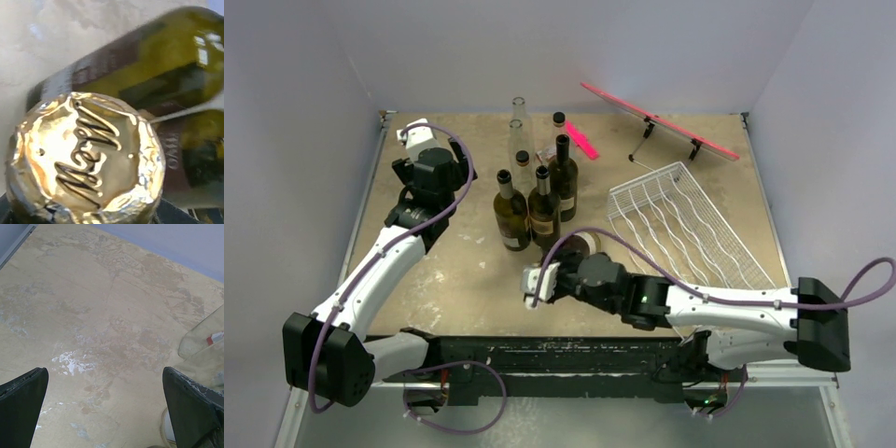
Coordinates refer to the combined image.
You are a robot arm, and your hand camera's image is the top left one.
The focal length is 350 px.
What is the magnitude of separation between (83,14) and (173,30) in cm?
25.0

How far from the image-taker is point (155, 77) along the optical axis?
0.248 meters

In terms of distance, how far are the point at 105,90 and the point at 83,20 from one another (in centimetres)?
21.9

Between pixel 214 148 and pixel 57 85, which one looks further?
pixel 57 85

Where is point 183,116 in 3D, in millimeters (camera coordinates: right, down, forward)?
(53, 4, 263)

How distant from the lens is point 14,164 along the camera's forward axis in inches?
3.01

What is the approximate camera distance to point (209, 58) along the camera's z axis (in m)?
0.235

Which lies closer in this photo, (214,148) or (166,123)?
(214,148)

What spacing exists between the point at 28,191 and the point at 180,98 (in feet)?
0.632

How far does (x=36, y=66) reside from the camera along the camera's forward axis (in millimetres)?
386

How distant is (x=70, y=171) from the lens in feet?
0.251

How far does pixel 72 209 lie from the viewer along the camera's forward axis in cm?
7.3

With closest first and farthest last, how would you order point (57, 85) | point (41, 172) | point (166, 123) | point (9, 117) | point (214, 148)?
1. point (41, 172)
2. point (214, 148)
3. point (166, 123)
4. point (57, 85)
5. point (9, 117)

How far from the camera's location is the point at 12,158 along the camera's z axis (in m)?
0.077

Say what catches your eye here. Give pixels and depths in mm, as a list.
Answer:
- gold foil cap (84,166): 78 mm

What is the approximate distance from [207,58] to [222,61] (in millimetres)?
10

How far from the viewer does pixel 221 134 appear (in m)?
0.237

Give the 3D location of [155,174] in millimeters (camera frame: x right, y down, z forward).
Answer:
(10, 15, 81)
